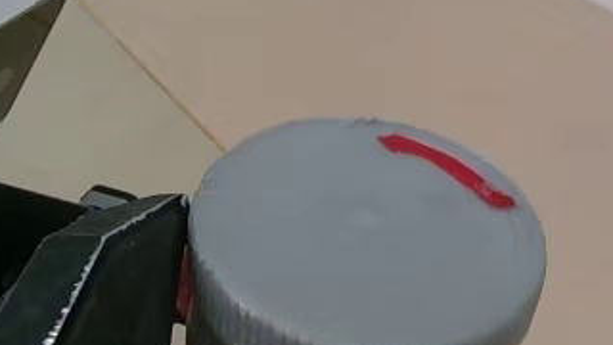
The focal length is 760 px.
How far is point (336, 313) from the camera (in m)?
0.081
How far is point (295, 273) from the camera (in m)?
0.086
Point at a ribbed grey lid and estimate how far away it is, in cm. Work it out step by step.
Location: (366, 275)
Edge pixels: (192, 260), (544, 260)
Apparent size = 544 − 192 = 352 px
Real size ≈ 4.2 cm
Depth = focal length × real size / apparent size = 760 × 4.2 / 352 = 9.1 cm
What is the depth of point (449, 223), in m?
0.096
